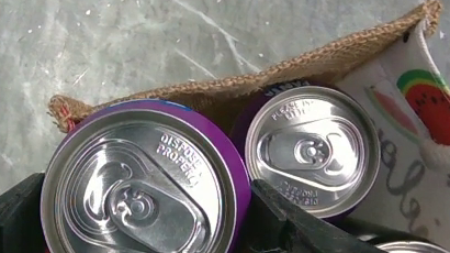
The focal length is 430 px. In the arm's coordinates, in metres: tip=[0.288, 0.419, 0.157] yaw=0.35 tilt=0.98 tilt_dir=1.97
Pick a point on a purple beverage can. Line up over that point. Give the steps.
Purple beverage can: pixel (145, 198)
Spot straight below the gripper: (158, 183)
Gap right in the image ≈ 0.000 m
Gap up in the image ≈ -0.003 m
Image right, in the arm's axes = (cos(yaw), sin(yaw)) = (cos(0.35), sin(0.35)) = (0.939, 0.343)
Image up, in the arm's axes = (-sin(yaw), cos(yaw)) = (-0.343, 0.939)
Move = gap right × image right + gap up × image up = 0.000 × (0.939, 0.343) + (-0.003) × (-0.343, 0.939) = (0.001, -0.003) m
Target = tip + move = (0.288, 0.419) + (0.001, -0.003) = (0.289, 0.416) m
Distance to move = √(0.001² + (-0.003)²) = 0.003 m
Lined up already (within 0.02 m)? 0.003 < 0.02, so yes
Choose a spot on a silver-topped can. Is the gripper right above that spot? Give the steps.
Silver-topped can: pixel (308, 142)
Spot straight below the gripper: (158, 183)
Gap right in the image ≈ 0.058 m
Gap up in the image ≈ 0.016 m
Image right, in the arm's axes = (cos(yaw), sin(yaw)) = (cos(0.35), sin(0.35)) = (0.939, 0.343)
Image up, in the arm's axes = (-sin(yaw), cos(yaw)) = (-0.343, 0.939)
Move = gap right × image right + gap up × image up = 0.058 × (0.939, 0.343) + 0.016 × (-0.343, 0.939) = (0.049, 0.035) m
Target = tip + move = (0.288, 0.419) + (0.049, 0.035) = (0.337, 0.454) m
Distance to move = √(0.049² + 0.035²) = 0.060 m
Lined up (within 0.02 m)? 0.060 ≥ 0.02, so no
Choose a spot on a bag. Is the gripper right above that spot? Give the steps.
Bag: pixel (434, 193)
Spot straight below the gripper: (158, 183)
Gap right in the image ≈ 0.113 m
Gap up in the image ≈ -0.004 m
Image right, in the arm's axes = (cos(yaw), sin(yaw)) = (cos(0.35), sin(0.35)) = (0.939, 0.343)
Image up, in the arm's axes = (-sin(yaw), cos(yaw)) = (-0.343, 0.939)
Move = gap right × image right + gap up × image up = 0.113 × (0.939, 0.343) + (-0.004) × (-0.343, 0.939) = (0.107, 0.035) m
Target = tip + move = (0.288, 0.419) + (0.107, 0.035) = (0.395, 0.454) m
Distance to move = √(0.107² + 0.035²) = 0.113 m
Lined up (within 0.02 m)? 0.113 ≥ 0.02, so no
